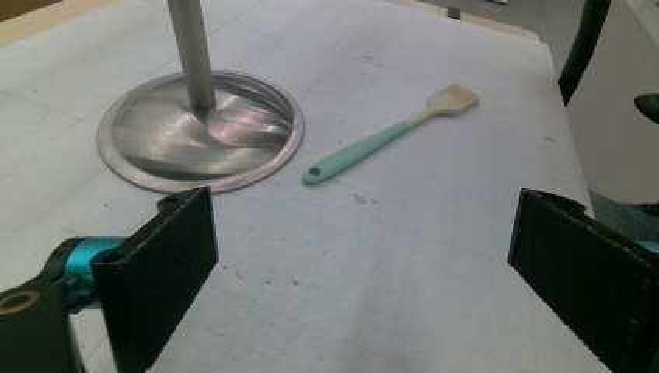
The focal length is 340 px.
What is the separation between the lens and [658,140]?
1.515 m

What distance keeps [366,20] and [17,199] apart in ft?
1.303

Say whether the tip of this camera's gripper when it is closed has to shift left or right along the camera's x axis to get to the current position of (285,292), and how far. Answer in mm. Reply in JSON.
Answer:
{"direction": "left", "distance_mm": 33}

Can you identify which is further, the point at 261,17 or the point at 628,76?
the point at 628,76

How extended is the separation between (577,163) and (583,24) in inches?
6.38

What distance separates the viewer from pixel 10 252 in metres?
0.174

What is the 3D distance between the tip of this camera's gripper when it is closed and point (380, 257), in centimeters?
9.4

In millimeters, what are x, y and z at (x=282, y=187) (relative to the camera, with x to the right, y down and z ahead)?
(-32, 1, 226)

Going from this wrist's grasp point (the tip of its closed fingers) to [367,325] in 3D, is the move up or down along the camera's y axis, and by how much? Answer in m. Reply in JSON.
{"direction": "down", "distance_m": 0.063}

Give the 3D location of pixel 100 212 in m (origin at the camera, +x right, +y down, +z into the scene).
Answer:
(-0.135, 0.015, 0.196)

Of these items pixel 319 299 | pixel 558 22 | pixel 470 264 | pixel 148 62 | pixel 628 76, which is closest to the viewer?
pixel 319 299

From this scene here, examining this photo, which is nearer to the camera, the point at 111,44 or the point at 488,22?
the point at 111,44

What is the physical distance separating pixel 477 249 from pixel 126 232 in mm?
210

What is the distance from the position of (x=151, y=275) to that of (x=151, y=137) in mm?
201

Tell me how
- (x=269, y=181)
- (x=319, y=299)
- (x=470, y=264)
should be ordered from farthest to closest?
(x=269, y=181) → (x=470, y=264) → (x=319, y=299)

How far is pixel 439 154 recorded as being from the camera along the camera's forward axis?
26.9cm

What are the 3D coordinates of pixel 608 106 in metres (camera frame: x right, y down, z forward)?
(1.397, -0.399, 1.675)

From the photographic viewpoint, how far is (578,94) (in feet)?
5.671

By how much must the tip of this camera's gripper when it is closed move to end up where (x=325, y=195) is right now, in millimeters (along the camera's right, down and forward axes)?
(-12, -1, 113)

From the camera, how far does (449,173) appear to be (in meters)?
0.256

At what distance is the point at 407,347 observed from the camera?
166mm

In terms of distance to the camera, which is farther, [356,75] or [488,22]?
[488,22]

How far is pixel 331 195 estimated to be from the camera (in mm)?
227

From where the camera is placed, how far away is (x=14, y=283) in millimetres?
163

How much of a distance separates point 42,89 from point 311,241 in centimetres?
25.2

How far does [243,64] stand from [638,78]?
2527mm

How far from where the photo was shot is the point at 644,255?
0.053m
